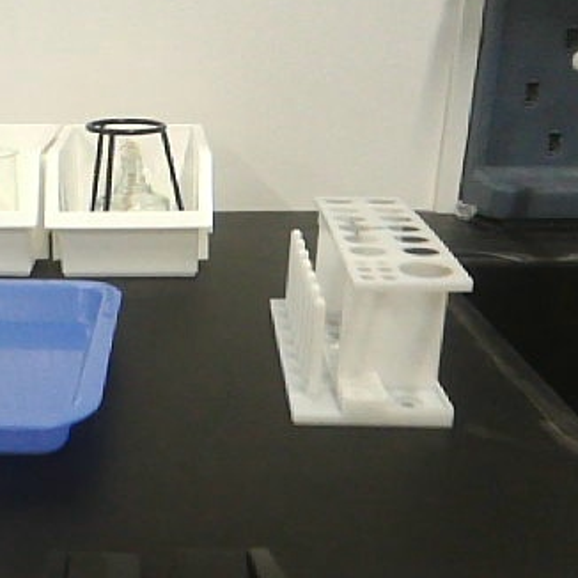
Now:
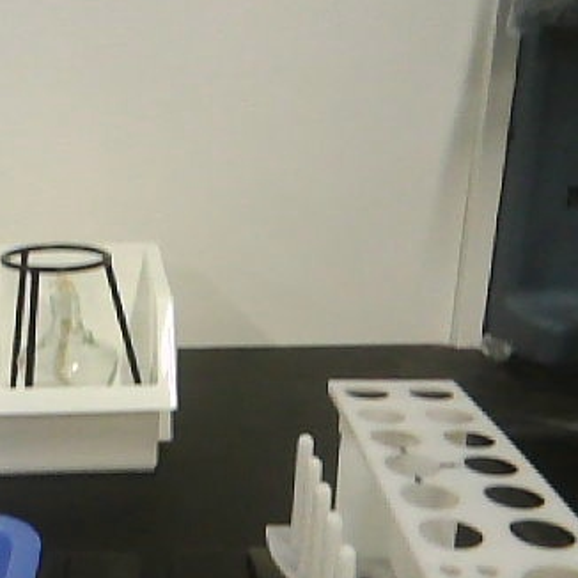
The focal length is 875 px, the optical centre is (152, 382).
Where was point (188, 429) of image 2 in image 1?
[220, 255]
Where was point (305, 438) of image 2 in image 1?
[296, 232]
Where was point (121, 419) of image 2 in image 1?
[171, 235]
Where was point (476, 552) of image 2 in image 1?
[378, 257]
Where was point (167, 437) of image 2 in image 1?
[205, 256]
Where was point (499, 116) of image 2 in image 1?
[473, 25]
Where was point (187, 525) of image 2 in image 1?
[216, 302]
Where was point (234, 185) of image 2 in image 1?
[263, 80]
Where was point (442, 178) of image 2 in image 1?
[428, 76]
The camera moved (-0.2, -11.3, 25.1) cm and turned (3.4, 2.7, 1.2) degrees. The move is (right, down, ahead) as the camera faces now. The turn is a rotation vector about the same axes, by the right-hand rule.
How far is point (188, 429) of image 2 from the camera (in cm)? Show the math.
In image 1: (220, 255)
Lens distortion: small
Without the rotation = (220, 255) rotated by (-3.4, -2.7, -1.2) degrees = (176, 307)
Parallax in y = 307 - 429 = -122 px
Pixels from centre = 307 - 382 = -75 px
Depth = (focal length × move down - pixels from centre × move ahead) / parallax = (875 × (-11.3) - (-75) × 25.1) / (-122) = (-9887.5 - (-1882.5)) / (-122) = -8005 / (-122) = 65.6 cm
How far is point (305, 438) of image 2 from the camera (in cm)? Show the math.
In image 1: (296, 232)
Lens distortion: small
Without the rotation = (296, 232) rotated by (-3.4, -2.7, -1.2) degrees = (250, 283)
Parallax in y = 283 - 438 = -155 px
Pixels from centre = 283 - 382 = -99 px
Depth = (focal length × move down - pixels from centre × move ahead) / parallax = (875 × (-11.3) - (-99) × 25.1) / (-155) = (-9887.5 - (-2484.9)) / (-155) = -7402.6 / (-155) = 47.8 cm
